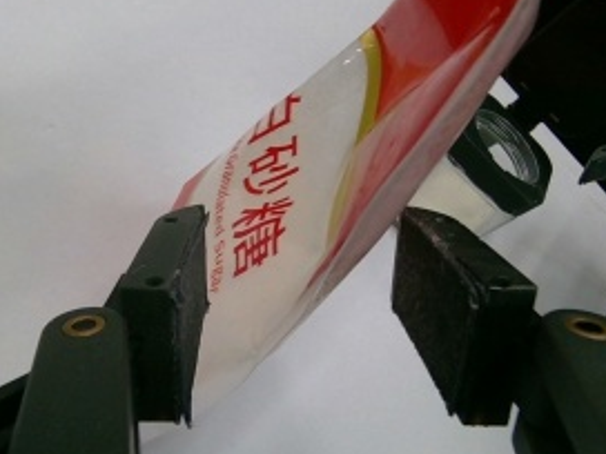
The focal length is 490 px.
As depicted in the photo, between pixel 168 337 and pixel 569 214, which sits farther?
pixel 569 214

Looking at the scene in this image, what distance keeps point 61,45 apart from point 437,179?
238 millimetres

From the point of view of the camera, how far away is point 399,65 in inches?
4.92

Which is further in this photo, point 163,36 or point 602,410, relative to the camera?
point 163,36

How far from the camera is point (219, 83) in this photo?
1.054 feet

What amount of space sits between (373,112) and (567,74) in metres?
0.256

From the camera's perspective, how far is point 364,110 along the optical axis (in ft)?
0.464

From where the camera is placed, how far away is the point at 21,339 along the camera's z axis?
0.182m

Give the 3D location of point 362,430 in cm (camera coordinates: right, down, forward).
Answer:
(3.0, 10.7, 25.6)

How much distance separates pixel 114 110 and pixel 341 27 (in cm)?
25.6

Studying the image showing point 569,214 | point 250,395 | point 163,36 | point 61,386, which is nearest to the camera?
point 61,386

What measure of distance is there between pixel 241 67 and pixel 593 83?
0.750 feet

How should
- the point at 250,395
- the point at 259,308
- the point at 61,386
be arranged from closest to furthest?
the point at 61,386 → the point at 259,308 → the point at 250,395

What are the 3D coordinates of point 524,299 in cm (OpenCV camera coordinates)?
(3.3, 1.1, 7.6)

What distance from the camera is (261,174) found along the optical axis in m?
0.155

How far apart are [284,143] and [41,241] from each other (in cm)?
12.5

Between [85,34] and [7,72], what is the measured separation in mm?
59

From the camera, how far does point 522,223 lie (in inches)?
17.87

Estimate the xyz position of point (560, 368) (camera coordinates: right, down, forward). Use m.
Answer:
(0.034, 0.019, 0.067)

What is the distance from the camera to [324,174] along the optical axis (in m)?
0.139

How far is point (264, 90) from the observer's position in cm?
34.3

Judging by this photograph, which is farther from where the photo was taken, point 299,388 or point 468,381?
point 299,388

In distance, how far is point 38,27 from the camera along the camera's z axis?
0.259 meters
